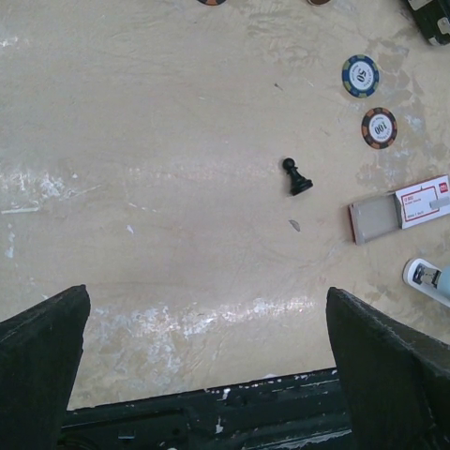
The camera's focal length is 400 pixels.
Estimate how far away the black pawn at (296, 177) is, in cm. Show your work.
True size ≈ 3.2 cm
Edges: (287, 158), (303, 191)
Size in pixels = √((303 − 287)² + (191 − 158)²) = 37 px
Distance from the camera = focal length × true size ÷ size in pixels = 400 × 3.2 ÷ 37 = 34.6 cm
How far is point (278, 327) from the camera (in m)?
0.370
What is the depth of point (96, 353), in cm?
32.2
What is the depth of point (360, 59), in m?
0.378
